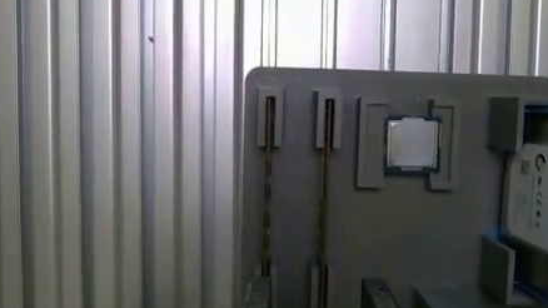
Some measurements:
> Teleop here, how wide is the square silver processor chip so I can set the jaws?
3.2 centimetres
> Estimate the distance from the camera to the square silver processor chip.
31.1 centimetres
